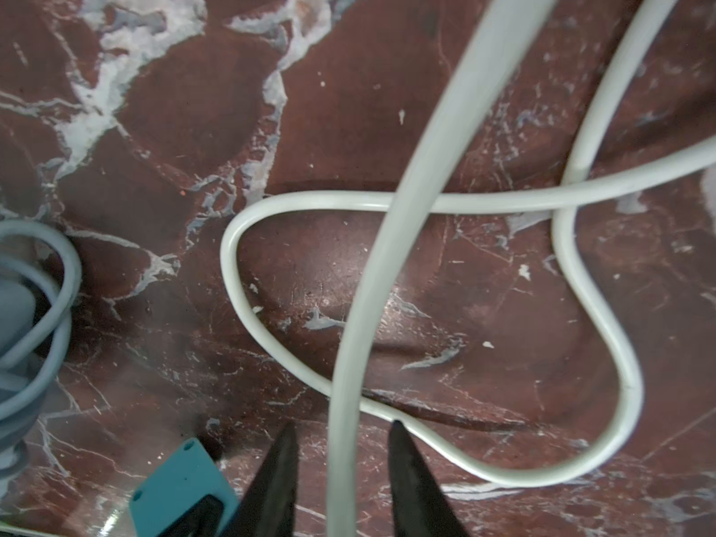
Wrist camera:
From this vantage point, how far off is pixel column 204, row 126 (cm)? Number only. 12.4
From this vantage point, how far off is pixel column 1, row 121 (cm)? Number only. 13.1
From this vantage point, how far off is pixel column 305, row 257 (cm)? Number only. 14.7
From this vantage point, how far off is pixel column 71, row 99 (cm)? Number only. 12.4
From this vantage point, how far off is pixel column 201, row 379 (cm)? Number only. 19.3
